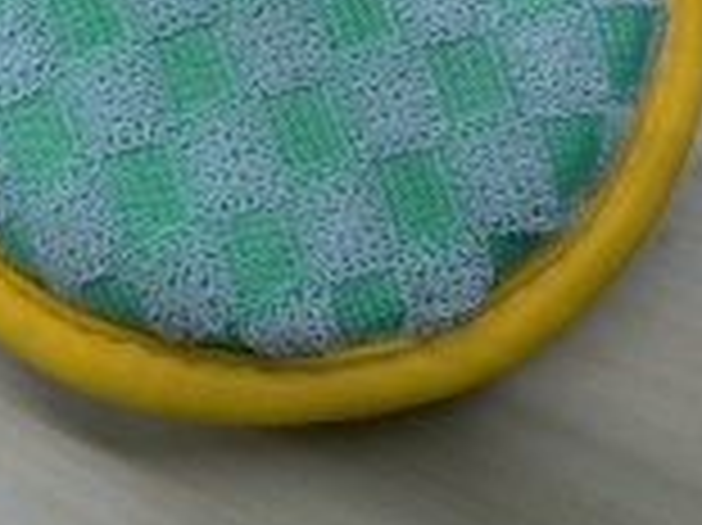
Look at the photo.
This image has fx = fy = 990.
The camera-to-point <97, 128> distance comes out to 117 millimetres.
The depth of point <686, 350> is 147 millimetres.
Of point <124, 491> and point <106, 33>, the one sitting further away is point <124, 491>.
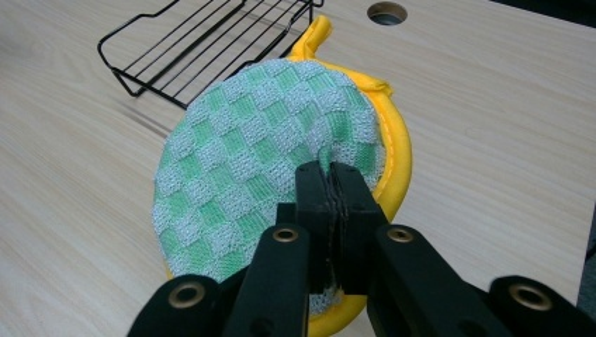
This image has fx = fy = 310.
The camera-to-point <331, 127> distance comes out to 115 millimetres.
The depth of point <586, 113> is 294 millimetres.
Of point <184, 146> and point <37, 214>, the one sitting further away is point <37, 214>.
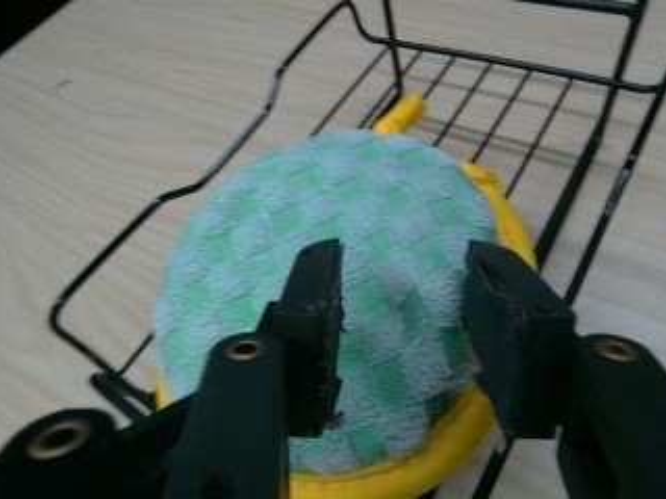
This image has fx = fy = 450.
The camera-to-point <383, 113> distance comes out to 247 millimetres.
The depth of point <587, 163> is 194 millimetres.
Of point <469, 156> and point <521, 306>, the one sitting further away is point <469, 156>.
